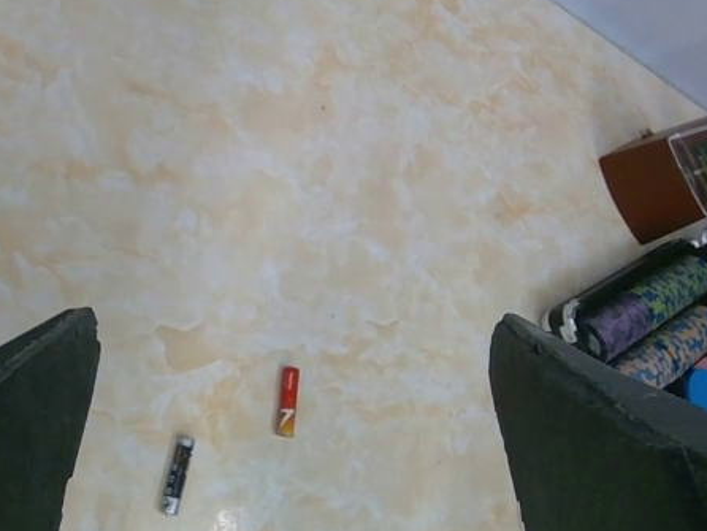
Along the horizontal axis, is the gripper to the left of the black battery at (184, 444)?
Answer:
no
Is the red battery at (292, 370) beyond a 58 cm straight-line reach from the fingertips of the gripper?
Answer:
no
